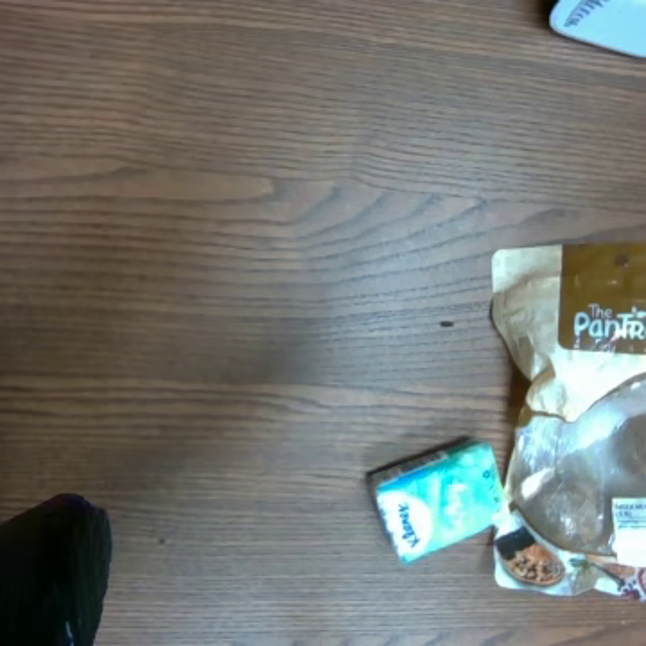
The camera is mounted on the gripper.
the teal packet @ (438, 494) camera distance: 14 inches.
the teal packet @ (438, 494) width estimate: 3 inches.
